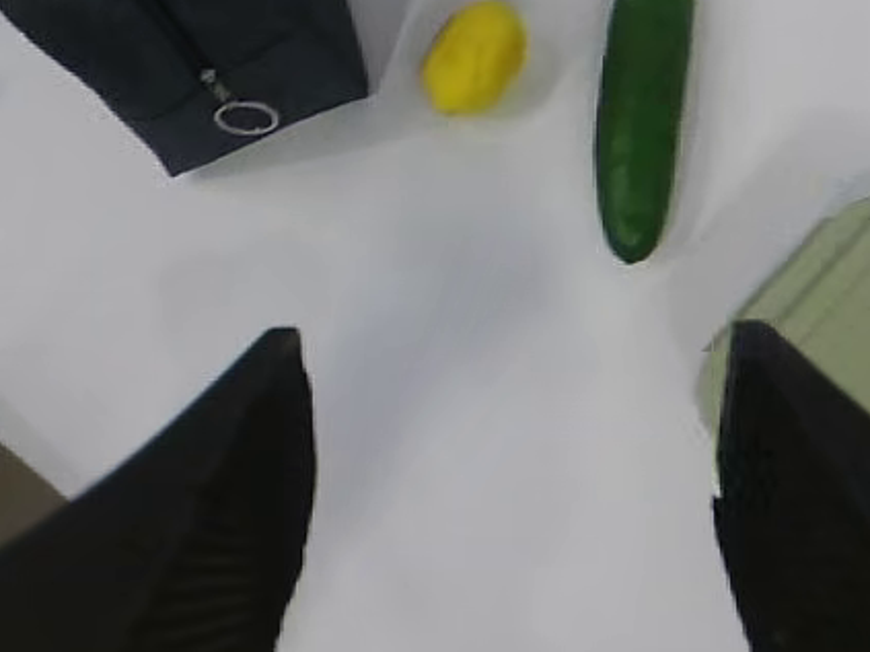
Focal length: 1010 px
What is the depth gap between the gripper fingertips and the cucumber, along the approach direction only, in cm? Use a full sentence.
Answer: The approach-axis offset between the TCP and the cucumber is 37.9 centimeters.
How far sideways must you move the gripper to be aligned with the lemon, in cm? Use a full sentence.
Answer: The side-to-side move that centers the gripper on the lemon is 0.8 centimeters left.
State the lateral offset of the cucumber with respect to the gripper tips. I need it in cm. Use a full sentence.
Answer: Compared with the fingertips, the cucumber sits off to the side by 7.5 centimeters right.
Forward distance along the gripper's pointing direction, fingertips to the lemon, in cm? Use a full sentence.
Answer: The axial distance from the jaws to the lemon is 40.3 centimeters.
